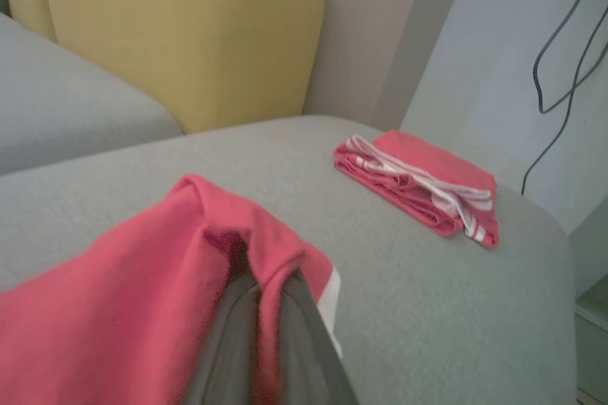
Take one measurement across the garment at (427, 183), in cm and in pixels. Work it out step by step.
Actual span ≈ 19.0 cm
Edges: (347, 140), (496, 221)
Span in the image = √((496 − 347)² + (221 − 140)²) = 170 px
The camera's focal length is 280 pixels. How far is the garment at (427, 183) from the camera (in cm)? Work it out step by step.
Depth = focal length × actual span / span in the image = 280 × 19.0 / 170 = 31.3 cm
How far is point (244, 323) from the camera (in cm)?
6.8
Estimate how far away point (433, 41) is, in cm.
70.1
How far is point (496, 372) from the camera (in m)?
0.179
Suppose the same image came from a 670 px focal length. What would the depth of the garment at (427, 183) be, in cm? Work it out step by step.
Depth = focal length × actual span / span in the image = 670 × 19.0 / 170 = 74.9 cm
